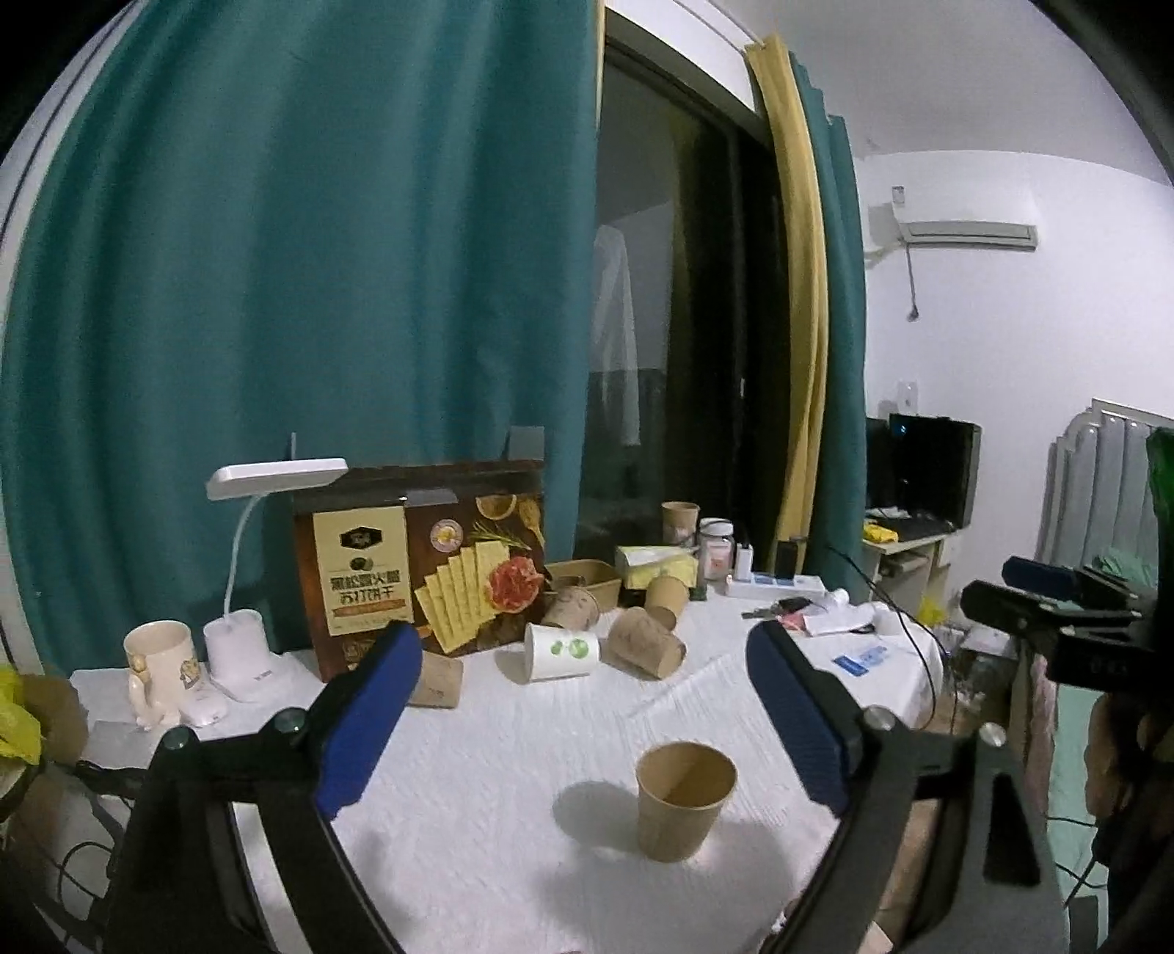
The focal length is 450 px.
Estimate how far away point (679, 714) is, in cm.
46.4
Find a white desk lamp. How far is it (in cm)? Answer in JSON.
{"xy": [242, 664], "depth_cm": 40.8}
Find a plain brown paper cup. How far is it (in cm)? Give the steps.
Location: (572, 610)
Edge pixels: (552, 603), (599, 613)
Size in the image = √((599 − 552)² + (613 − 603)²) = 48 px
Physical size ≈ 6.9 cm
Distance from the camera = focal length × physical size / size in the image = 450 × 6.9 / 48 = 64.7 cm
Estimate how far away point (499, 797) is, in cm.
33.2
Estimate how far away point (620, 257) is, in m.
1.518
